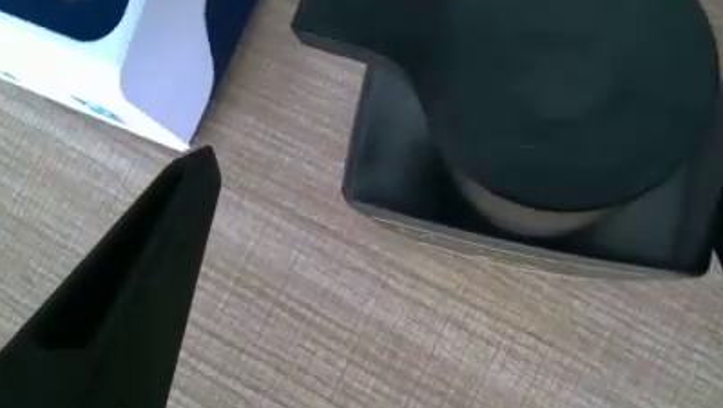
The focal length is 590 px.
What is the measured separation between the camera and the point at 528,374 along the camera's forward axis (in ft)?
0.61

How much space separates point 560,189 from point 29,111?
0.734 ft

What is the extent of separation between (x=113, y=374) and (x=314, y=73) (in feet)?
0.50

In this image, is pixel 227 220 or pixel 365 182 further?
pixel 227 220

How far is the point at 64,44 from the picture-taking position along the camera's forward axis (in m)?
0.17

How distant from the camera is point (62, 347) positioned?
0.08 meters

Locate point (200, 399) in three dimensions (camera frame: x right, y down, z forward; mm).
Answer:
(-53, 66, 203)

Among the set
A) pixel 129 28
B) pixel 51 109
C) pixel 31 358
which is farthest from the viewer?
pixel 51 109

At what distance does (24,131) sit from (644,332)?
9.18 inches

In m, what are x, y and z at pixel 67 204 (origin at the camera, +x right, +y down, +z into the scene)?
(-0.107, 0.000, 0.224)

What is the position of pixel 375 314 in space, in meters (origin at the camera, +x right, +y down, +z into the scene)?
(0.005, 0.037, 0.197)

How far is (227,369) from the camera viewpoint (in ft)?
0.67

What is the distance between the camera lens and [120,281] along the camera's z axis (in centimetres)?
8.8

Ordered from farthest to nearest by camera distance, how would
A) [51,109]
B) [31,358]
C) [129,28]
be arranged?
[51,109] → [129,28] → [31,358]

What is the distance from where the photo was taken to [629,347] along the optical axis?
182mm

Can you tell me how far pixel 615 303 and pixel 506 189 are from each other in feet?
0.44

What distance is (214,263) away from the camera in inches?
8.26

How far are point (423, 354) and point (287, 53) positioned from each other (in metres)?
0.12

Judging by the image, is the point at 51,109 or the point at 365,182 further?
the point at 51,109

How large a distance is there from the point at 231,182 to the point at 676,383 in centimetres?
16.2

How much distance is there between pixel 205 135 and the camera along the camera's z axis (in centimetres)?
21.7

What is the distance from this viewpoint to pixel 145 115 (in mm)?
185
